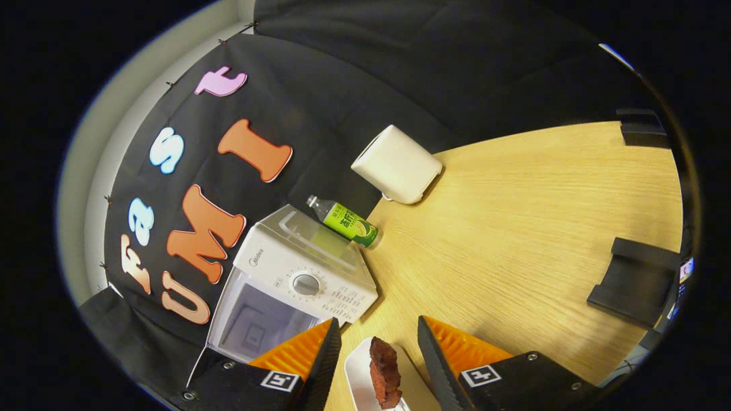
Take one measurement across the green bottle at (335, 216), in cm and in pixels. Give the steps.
Real span ~ 18.6 cm
Endpoints: (308, 198), (374, 241)
Span in the image = sqrt((374 - 308)**2 + (241 - 198)**2) = 79 px
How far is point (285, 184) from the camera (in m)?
0.691
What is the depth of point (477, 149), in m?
0.349
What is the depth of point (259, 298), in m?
0.547
